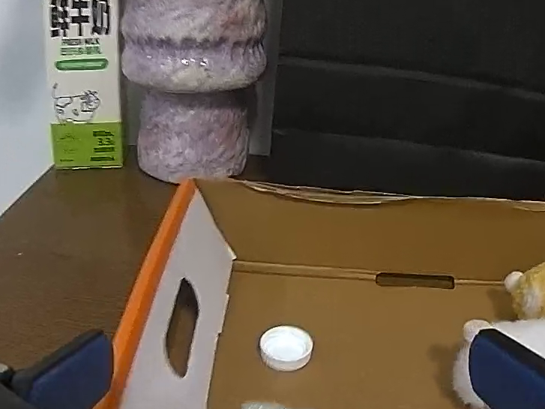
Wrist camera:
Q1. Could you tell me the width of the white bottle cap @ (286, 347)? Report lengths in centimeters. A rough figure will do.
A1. about 3 cm

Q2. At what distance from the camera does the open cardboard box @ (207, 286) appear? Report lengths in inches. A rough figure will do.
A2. about 13 in

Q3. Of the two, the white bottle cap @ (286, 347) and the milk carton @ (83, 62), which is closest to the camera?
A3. the white bottle cap

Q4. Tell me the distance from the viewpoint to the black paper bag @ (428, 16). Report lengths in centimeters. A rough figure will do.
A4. about 44 cm

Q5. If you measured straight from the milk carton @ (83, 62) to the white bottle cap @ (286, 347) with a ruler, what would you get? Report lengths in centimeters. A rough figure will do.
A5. about 34 cm

